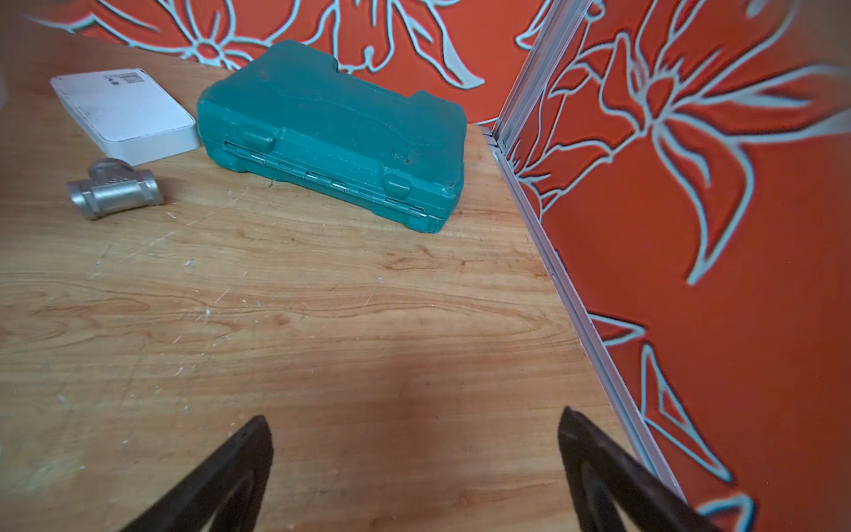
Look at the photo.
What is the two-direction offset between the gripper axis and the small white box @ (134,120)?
24.5 centimetres left, 7.3 centimetres up.

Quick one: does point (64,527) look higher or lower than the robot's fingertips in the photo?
Lower.

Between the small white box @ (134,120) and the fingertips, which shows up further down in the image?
The fingertips.

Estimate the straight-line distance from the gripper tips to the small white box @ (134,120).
33.3 centimetres.

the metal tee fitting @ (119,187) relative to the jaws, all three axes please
21.5 centimetres left, 3.6 centimetres up, 14.8 centimetres forward.

